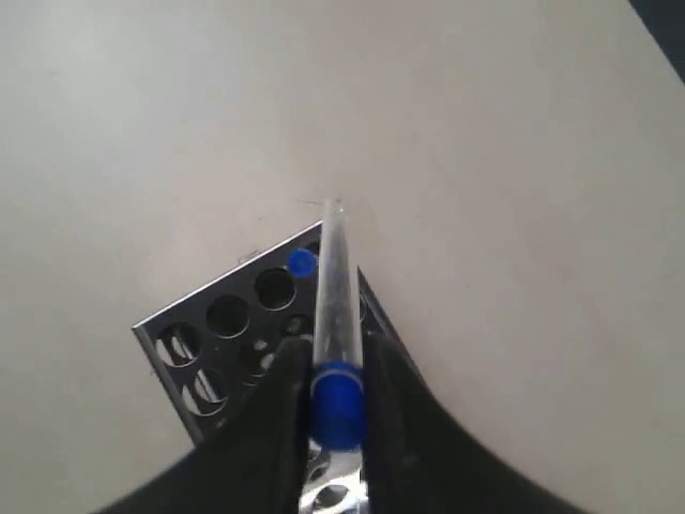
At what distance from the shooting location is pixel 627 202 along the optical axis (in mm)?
375

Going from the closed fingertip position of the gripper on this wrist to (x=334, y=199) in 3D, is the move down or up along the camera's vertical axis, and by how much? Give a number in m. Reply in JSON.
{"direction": "up", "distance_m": 0.056}

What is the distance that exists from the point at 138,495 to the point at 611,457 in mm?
367

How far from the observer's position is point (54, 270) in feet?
1.082

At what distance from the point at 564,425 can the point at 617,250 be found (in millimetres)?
124

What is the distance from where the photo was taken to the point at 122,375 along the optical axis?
0.325 metres

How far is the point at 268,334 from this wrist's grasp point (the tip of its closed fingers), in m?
0.140

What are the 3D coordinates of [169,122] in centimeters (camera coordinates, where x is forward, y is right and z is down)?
(35.0, -11.3, -7.4)

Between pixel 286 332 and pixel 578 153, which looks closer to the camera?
pixel 286 332

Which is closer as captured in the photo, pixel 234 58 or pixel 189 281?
pixel 189 281

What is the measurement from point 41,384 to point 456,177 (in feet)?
0.964

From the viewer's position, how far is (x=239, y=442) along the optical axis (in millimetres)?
75

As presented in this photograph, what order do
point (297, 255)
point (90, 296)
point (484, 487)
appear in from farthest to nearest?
1. point (90, 296)
2. point (297, 255)
3. point (484, 487)

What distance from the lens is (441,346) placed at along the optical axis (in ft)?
1.140

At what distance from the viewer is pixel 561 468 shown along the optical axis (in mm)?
344

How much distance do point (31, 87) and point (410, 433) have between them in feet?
1.185

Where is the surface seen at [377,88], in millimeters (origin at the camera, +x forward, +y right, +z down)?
(368, 25, -102)

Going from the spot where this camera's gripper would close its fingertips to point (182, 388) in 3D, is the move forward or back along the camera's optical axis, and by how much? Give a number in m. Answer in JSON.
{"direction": "forward", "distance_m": 0.126}

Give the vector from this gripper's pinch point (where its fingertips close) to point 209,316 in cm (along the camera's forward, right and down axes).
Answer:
(13.3, -6.3, 0.7)

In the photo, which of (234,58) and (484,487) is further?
(234,58)

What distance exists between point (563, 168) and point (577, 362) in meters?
0.133

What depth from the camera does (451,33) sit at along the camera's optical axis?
0.379 m

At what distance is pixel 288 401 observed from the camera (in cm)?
8.7

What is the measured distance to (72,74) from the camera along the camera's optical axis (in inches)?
13.71

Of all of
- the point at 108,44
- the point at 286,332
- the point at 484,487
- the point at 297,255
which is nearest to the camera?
the point at 484,487

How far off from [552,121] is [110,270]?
1.035ft

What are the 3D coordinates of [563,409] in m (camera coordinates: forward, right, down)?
(0.349, 0.146, 0.115)
